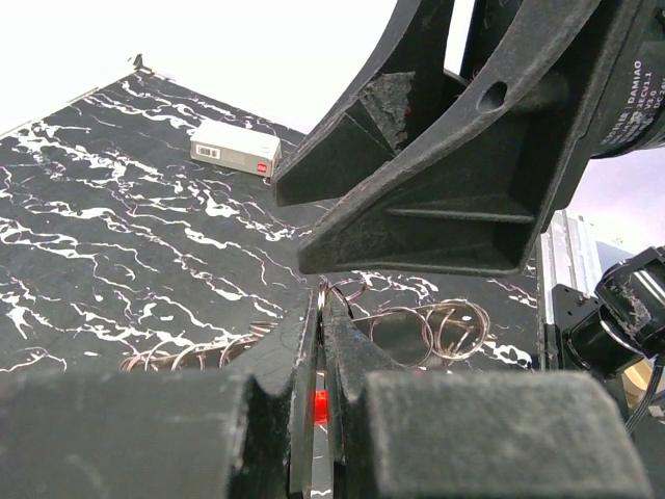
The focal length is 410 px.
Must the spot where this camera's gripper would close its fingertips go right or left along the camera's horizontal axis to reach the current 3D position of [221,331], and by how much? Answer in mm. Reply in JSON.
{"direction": "left", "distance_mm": 97}

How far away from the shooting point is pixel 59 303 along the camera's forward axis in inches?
14.72

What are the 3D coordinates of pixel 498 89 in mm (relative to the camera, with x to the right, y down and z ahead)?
(49, -46, 113)

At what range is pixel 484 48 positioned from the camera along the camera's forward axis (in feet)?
0.50

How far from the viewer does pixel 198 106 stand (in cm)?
65.6

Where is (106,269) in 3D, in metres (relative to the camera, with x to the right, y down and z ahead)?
(-0.221, 0.018, 0.409)

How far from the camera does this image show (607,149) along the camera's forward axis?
16.0 centimetres

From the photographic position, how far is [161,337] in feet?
1.22

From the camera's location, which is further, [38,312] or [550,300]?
[550,300]

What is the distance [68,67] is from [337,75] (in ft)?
1.31

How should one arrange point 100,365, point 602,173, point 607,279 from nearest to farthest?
point 100,365 → point 607,279 → point 602,173

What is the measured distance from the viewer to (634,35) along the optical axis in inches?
4.07

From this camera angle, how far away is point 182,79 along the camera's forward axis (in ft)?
2.31

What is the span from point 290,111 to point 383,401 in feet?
2.35

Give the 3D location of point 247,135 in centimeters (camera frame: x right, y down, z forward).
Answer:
(-10.7, -16.1, 56.4)

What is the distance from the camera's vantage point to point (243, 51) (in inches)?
26.01

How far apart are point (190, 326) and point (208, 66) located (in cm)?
51.0

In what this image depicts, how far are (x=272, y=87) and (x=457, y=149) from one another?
24.38 inches

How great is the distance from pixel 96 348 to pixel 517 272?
34.7 cm

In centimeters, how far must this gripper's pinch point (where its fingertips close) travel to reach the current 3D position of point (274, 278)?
30.5

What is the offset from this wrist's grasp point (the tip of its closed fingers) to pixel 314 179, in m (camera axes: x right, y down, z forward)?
(-0.003, -0.051, 0.029)

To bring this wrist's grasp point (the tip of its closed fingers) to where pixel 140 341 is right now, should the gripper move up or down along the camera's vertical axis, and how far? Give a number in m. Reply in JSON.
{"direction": "down", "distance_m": 0.062}

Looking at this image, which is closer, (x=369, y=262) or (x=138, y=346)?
(x=369, y=262)

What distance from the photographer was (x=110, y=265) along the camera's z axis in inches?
16.30

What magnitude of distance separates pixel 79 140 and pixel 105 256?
0.21m

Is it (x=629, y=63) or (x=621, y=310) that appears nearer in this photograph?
(x=629, y=63)

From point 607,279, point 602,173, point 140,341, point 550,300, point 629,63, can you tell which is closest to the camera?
point 629,63
